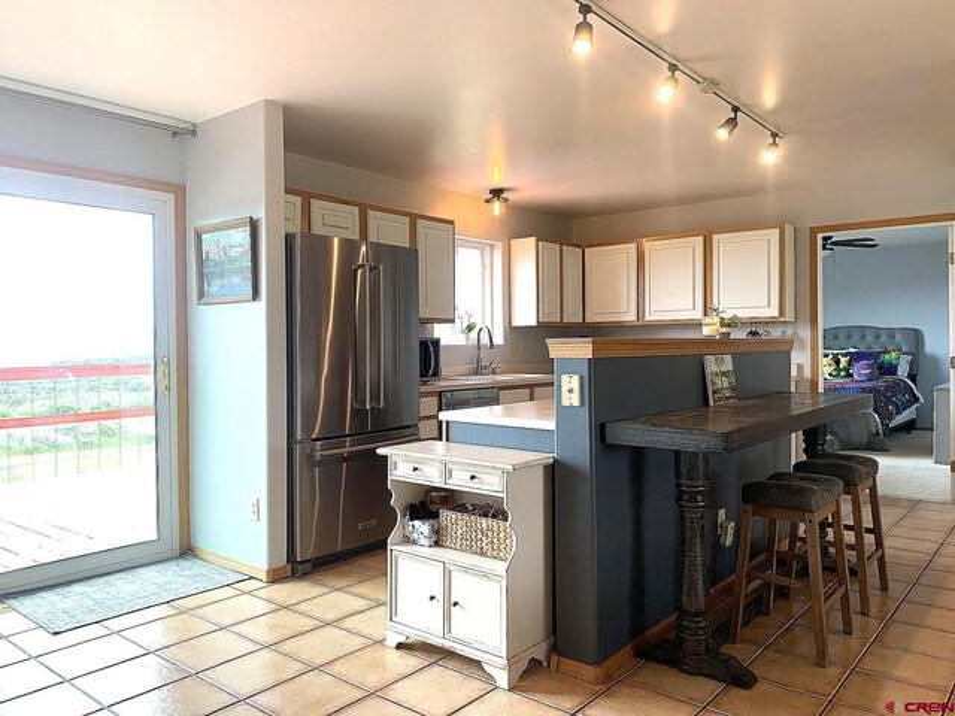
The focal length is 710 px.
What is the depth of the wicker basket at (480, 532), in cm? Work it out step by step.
Edges: (438, 532), (513, 532)
Actual span ≈ 29.1 cm
Span in the image = 513 − 438 = 75 px
Depth = focal length × actual span ÷ span in the image = 710 × 29.1 ÷ 75 = 275.5 cm
